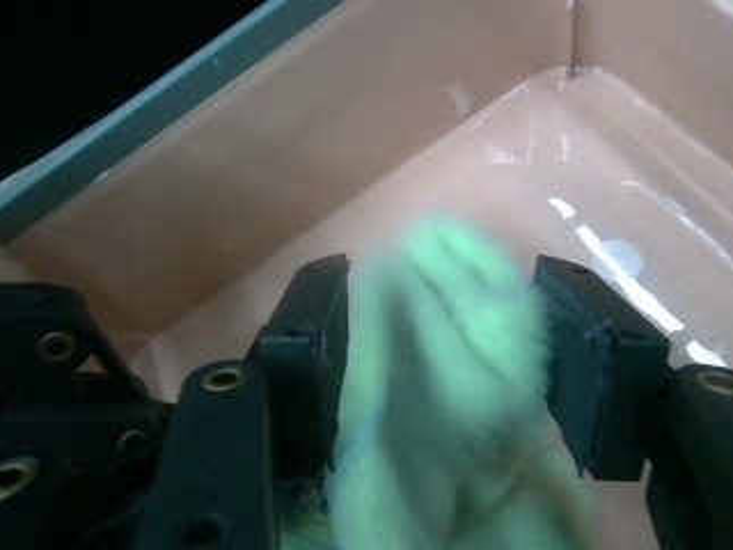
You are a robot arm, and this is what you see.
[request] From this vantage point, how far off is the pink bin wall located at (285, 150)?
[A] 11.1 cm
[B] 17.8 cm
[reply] [B]
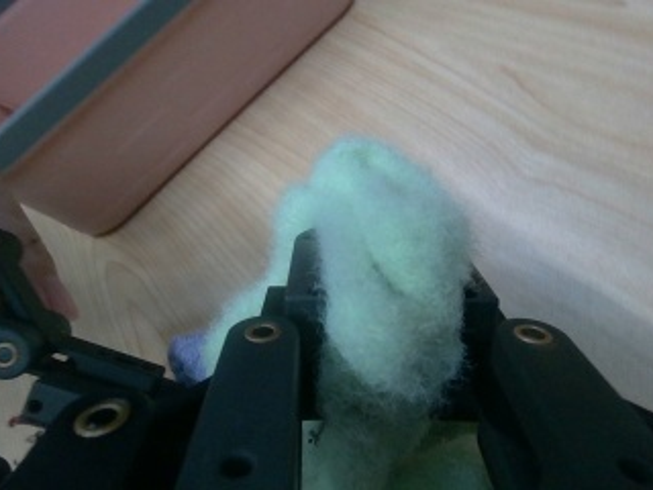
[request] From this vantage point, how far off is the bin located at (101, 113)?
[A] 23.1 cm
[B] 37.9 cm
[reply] [A]
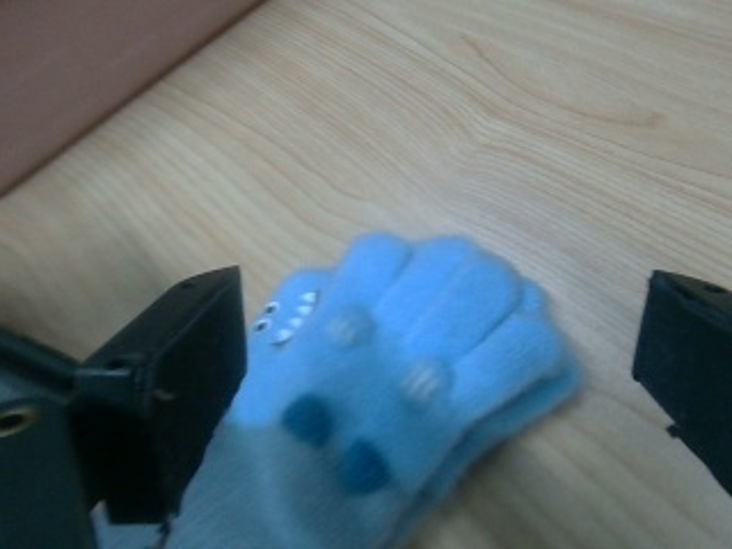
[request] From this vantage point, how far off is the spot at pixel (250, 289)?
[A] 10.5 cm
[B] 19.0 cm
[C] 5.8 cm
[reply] [B]
